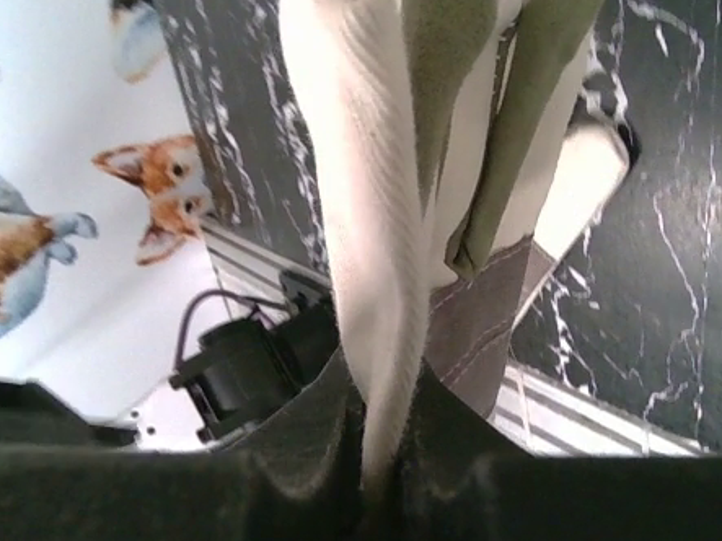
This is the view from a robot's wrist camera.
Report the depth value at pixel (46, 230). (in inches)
About 28.4 in.
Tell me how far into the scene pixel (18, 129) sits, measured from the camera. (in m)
About 0.682 m.
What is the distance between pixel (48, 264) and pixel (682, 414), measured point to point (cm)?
About 66.5 cm.
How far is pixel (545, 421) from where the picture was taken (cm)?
About 40.9 cm.
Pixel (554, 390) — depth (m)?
About 0.390 m.
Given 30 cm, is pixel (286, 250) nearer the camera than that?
No.
